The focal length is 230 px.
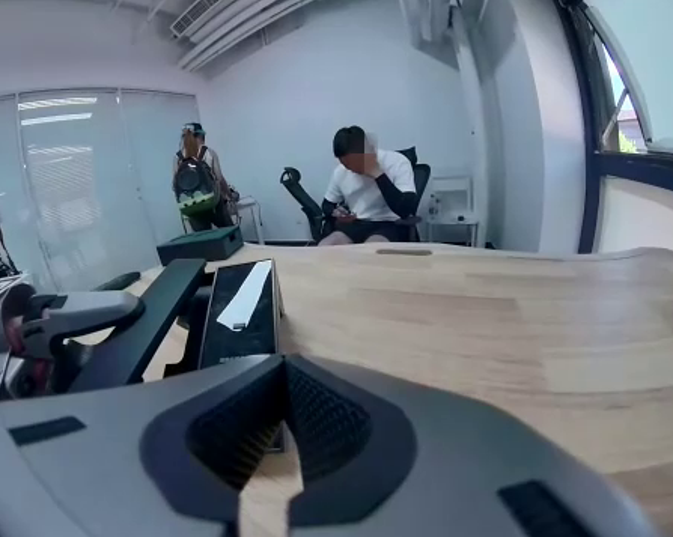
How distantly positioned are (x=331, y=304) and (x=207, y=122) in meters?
3.570

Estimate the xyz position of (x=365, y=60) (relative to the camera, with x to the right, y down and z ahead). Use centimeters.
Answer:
(38.2, -199.3, 174.4)

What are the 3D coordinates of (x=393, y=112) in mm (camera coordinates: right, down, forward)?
(604, -1458, 1905)

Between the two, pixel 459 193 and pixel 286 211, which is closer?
pixel 459 193

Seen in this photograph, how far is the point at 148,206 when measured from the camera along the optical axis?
6.697ft

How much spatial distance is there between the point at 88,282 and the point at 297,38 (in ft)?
11.753

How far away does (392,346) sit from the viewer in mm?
247

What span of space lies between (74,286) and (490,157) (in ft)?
12.983

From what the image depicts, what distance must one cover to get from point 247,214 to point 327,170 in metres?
1.184

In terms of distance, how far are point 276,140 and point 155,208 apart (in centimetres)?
171.4

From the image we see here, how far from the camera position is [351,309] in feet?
1.050

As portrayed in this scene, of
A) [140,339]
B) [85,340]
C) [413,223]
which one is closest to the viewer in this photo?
[140,339]

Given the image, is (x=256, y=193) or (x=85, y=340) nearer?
(x=85, y=340)

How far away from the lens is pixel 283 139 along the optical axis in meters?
2.366

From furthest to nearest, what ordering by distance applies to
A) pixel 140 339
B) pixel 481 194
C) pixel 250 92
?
pixel 250 92
pixel 481 194
pixel 140 339

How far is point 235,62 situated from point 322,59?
51.06 inches

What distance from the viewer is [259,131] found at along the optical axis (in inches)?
94.64

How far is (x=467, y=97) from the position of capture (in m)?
1.377

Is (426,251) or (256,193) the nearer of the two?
(426,251)

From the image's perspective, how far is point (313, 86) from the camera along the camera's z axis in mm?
1999

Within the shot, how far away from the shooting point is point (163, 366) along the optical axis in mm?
215

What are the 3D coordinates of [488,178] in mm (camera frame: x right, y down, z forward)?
(1160, -633, 1537)

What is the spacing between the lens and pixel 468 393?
0.181 m
